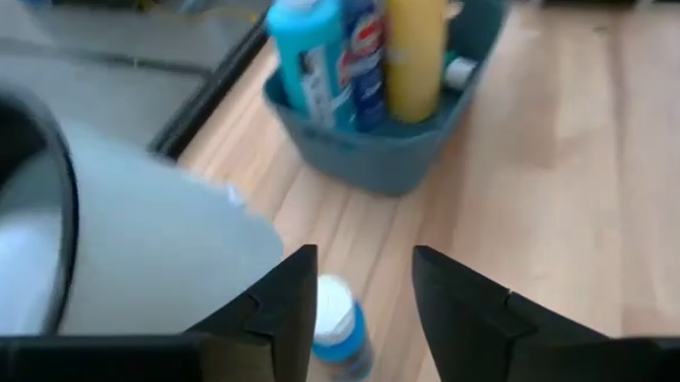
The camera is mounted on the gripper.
Note to self: check how much farther pixel <129, 136> is from the camera than pixel <582, 250>.
=> Approximately 148.0 cm.
Please verify whether the lens is less than 14 cm from pixel <664, 318>. True or false?
=> False.
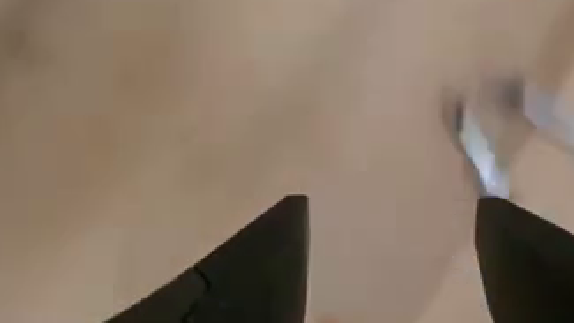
Please verify whether the lens is less than 7.9 cm from pixel <181, 196>. True or false?
=> False.
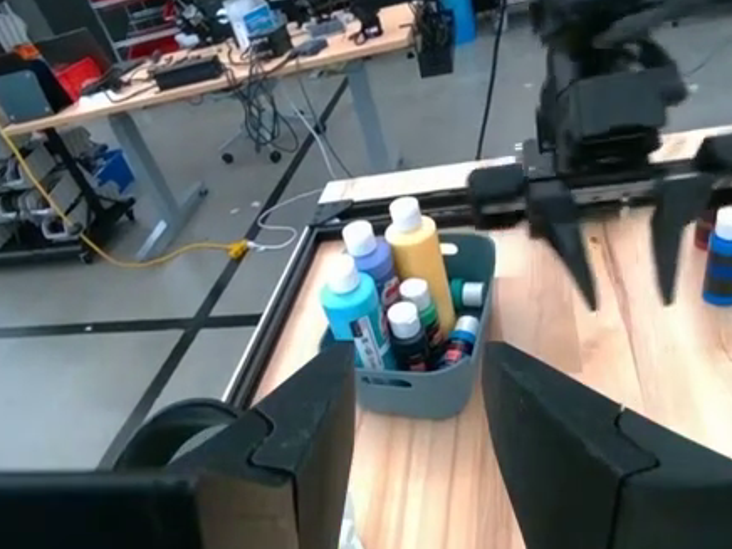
Please verify whether the lens is less than 30 cm from pixel <606, 245>. True or false?
=> False.
